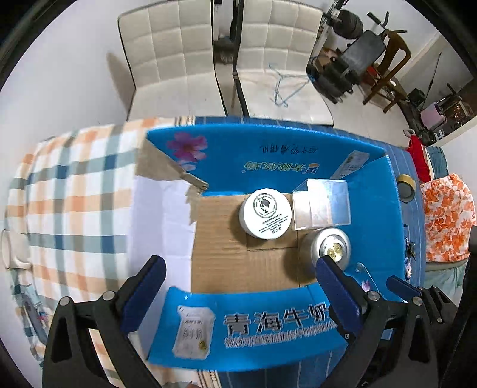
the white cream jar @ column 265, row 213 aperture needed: 3.0 inches
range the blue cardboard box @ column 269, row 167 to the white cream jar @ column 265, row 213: 2.6 inches
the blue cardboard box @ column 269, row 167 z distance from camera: 10.1 inches
